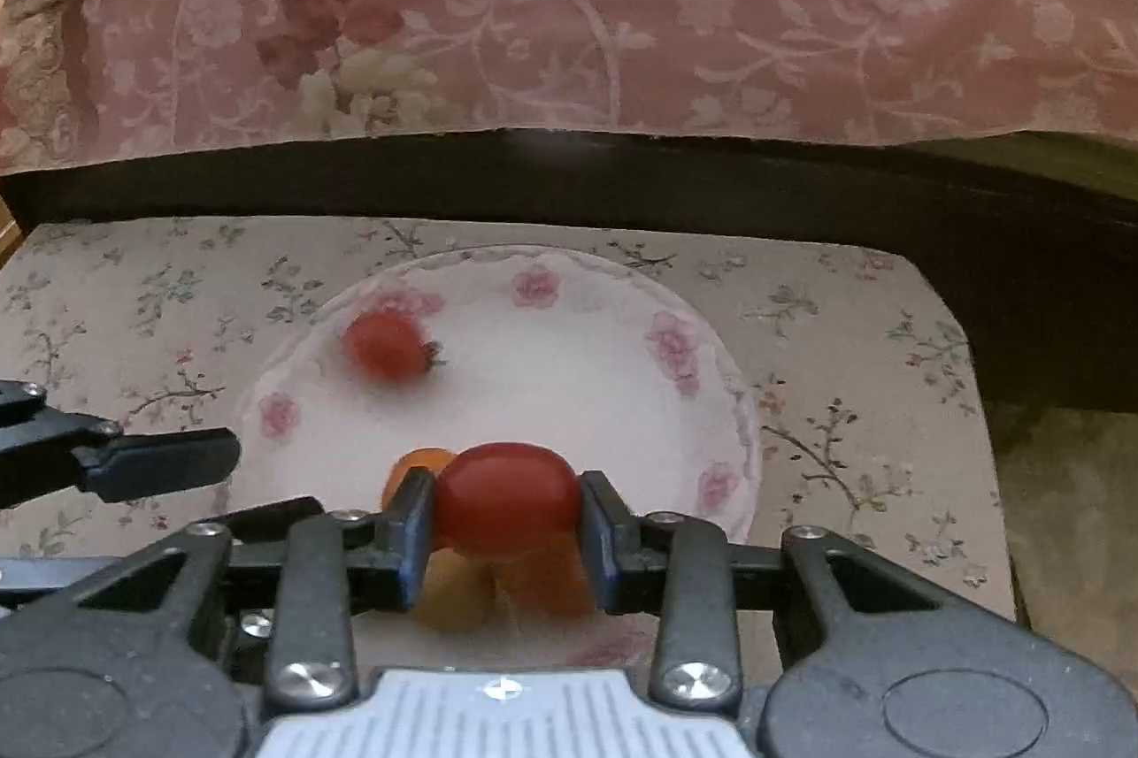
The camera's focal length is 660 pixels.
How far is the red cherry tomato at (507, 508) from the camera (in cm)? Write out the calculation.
True size: about 2.5 cm
Opposite edges: (507, 443), (507, 559)
Apparent size = 559 - 443 = 116 px
Distance = focal length * true size / apparent size = 660 * 2.5 / 116 = 14.2 cm
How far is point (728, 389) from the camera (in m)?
0.21
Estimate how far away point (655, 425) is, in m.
0.23
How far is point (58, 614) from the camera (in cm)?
5.8
